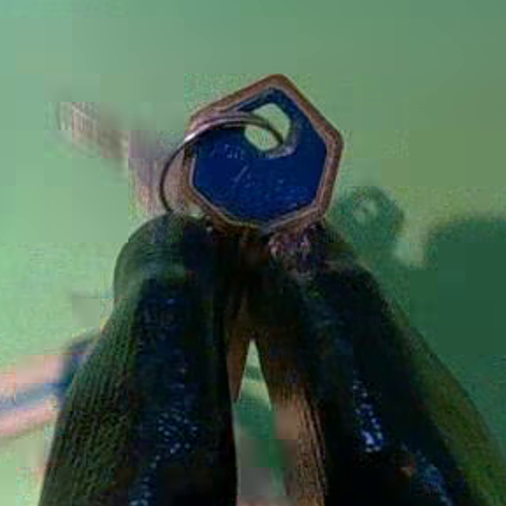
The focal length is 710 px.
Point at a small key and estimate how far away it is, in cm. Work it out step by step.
Pixel: (273, 188)
Edge pixels: (193, 147), (338, 160)
Size in pixels = sqrt((338 - 193)^2 + (160 - 147)^2) = 146 px
Physical size: about 2.0 cm
Distance = focal length * physical size / size in pixels = 710 * 2.0 / 146 = 9.7 cm
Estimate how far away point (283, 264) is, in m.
0.09
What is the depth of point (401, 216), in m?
0.16
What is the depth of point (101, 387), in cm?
6.7
